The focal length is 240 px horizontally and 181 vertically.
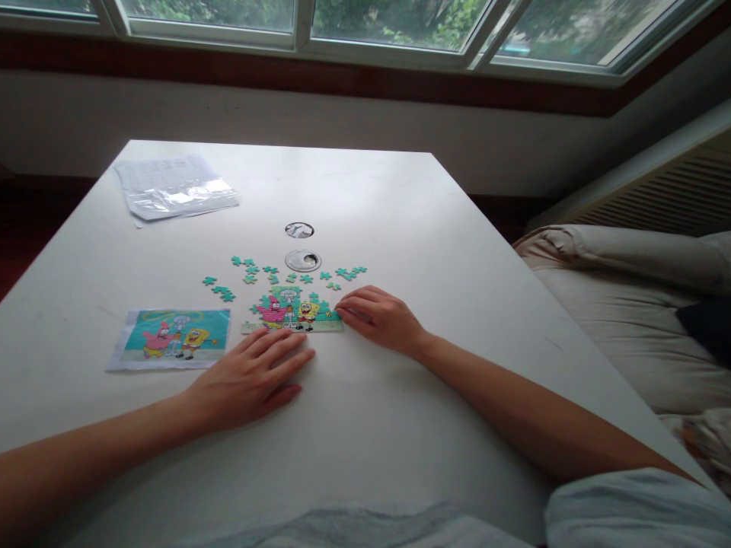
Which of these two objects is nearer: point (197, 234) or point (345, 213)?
point (197, 234)

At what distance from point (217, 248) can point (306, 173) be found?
15.34 inches

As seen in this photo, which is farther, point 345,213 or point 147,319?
point 345,213

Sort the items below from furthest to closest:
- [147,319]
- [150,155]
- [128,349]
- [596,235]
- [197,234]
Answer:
[596,235]
[150,155]
[197,234]
[147,319]
[128,349]

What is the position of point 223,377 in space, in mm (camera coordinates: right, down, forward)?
(-157, 156, 236)

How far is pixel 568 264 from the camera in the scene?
4.337 feet

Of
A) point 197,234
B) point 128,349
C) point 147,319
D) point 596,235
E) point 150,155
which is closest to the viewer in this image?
point 128,349

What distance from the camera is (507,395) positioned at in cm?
32.2

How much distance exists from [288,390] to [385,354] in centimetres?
15.0

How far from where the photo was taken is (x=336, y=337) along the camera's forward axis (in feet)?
1.161

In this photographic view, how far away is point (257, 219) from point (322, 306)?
0.931 ft

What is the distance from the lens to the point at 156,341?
0.266m

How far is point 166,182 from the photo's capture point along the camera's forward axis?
449mm

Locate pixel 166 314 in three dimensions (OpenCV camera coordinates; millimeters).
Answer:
(-293, 83, 290)

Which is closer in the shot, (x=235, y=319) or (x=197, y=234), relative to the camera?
(x=235, y=319)

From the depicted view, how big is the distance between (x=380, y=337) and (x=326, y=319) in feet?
0.273

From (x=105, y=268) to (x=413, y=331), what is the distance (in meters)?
0.506

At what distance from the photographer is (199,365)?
27.1 cm

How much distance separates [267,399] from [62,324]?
34.1 cm

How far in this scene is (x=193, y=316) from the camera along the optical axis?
30.3 cm

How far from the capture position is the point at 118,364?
0.236m

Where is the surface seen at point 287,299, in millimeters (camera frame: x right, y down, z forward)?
(-124, 56, 366)

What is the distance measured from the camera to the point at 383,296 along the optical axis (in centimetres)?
35.1
